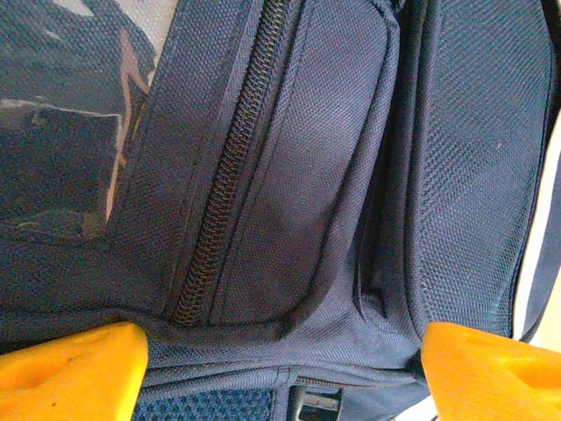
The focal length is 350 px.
- range to point [139, 239] (centimeters): 8.6
- the closed zipper located at [223, 175] depth estimate (centimeters): 8.8
- depth at point [399, 370] (centimeters): 13.5
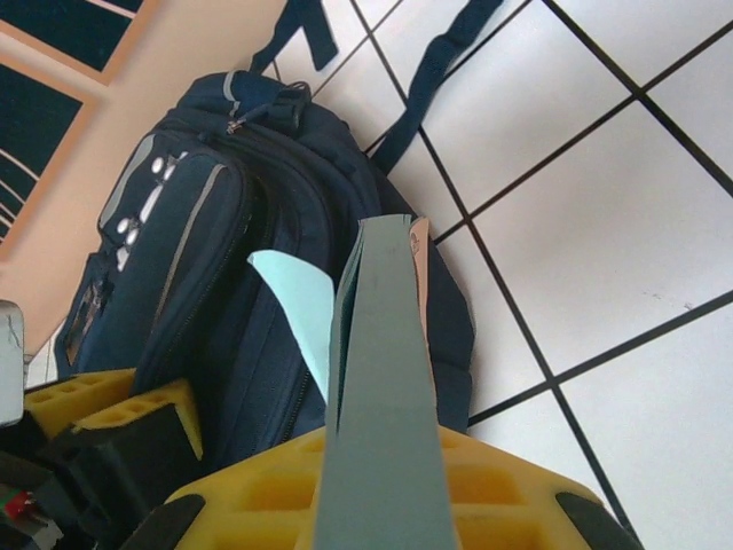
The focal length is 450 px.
- range to the pale-teal card located at [378, 458] (centimeters): 5.5
- point [220, 339] depth estimate (centimeters): 22.6
- depth at point [301, 387] (centimeters): 20.9
